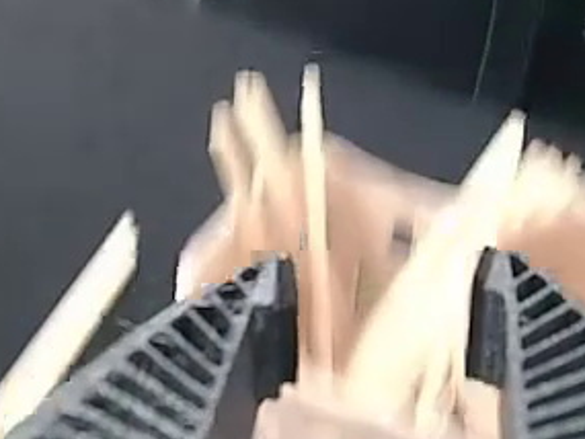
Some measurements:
From the camera, how far is pixel 146,413? Reply in plain English.

10 cm.

Is pixel 152,89 nearer than 80 cm to the camera or not? Return a boolean.

True

Tell me the distance between the camera and pixel 58,165. Reply in plain English.

48 cm.

Distance between pixel 146,413 and pixel 193,183 please
Reply in plain English.

That's roughly 37 cm.

nearer the camera? pixel 327,423 or pixel 76,286
Reply in plain English.

It looks like pixel 327,423 is nearer.

need distance pixel 327,423 to pixel 58,165
Reply in plain English.

I get 28 cm.

distance camera pixel 193,183
Reply in plain English.

Pixel 193,183 sits about 47 cm away.

In this image, is pixel 405,158 over 30 cm away from the camera? Return a boolean.

True

